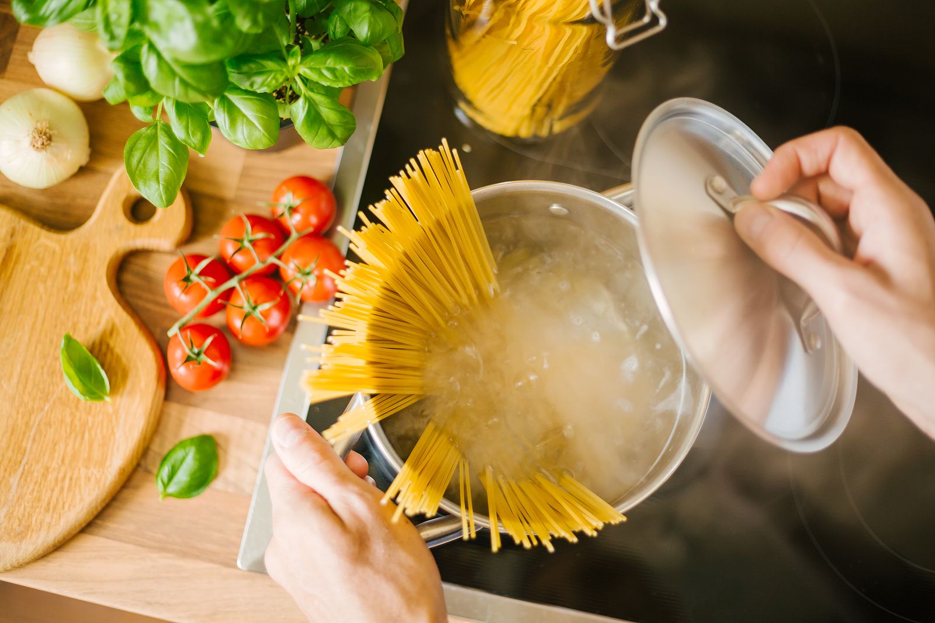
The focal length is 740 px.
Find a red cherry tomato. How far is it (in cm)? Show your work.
Pixel: (304, 205)
Edges: (273, 194), (334, 216)
Apparent span = √((334 − 273)² + (216 − 194)²) = 65 px
Physical span ≈ 4.4 cm
Distance = focal length × physical span ÷ apparent span = 740 × 4.4 ÷ 65 = 50.1 cm
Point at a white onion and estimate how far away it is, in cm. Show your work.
Pixel: (72, 62)
Edges: (37, 35), (106, 85)
Apparent span = √((106 − 37)² + (85 − 35)²) = 85 px
Physical span ≈ 5.7 cm
Distance = focal length × physical span ÷ apparent span = 740 × 5.7 ÷ 85 = 49.6 cm
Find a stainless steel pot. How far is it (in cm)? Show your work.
Pixel: (612, 229)
Edges: (500, 529), (579, 187)
Apparent span = √((579 − 500)² + (529 − 187)²) = 351 px
Physical span ≈ 21.3 cm
Distance = focal length × physical span ÷ apparent span = 740 × 21.3 ÷ 351 = 44.9 cm
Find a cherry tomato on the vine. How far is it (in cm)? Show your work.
Pixel: (311, 268)
Edges: (311, 235), (312, 300)
Apparent span = √((312 − 311)² + (300 − 235)²) = 65 px
Physical span ≈ 4.5 cm
Distance = focal length × physical span ÷ apparent span = 740 × 4.5 ÷ 65 = 51.2 cm
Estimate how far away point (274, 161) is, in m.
0.540
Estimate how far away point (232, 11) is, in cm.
31.8
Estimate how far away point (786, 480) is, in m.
0.518
